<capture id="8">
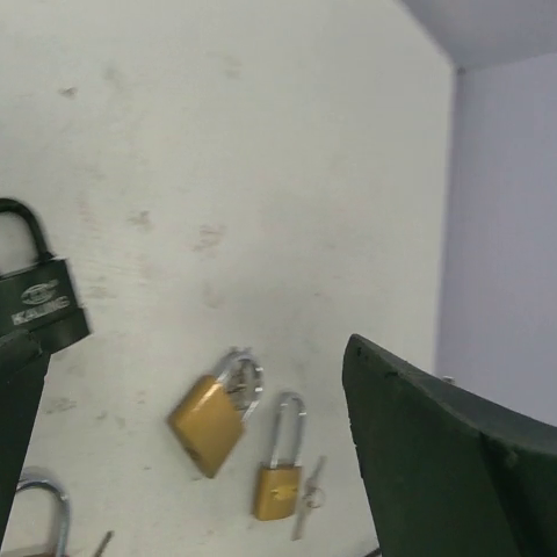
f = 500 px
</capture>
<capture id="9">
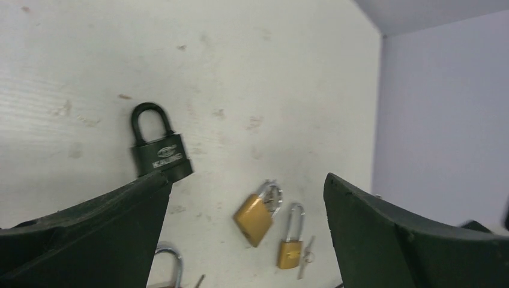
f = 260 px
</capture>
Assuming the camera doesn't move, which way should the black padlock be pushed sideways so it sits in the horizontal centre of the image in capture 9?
right
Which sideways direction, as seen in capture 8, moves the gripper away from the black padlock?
right
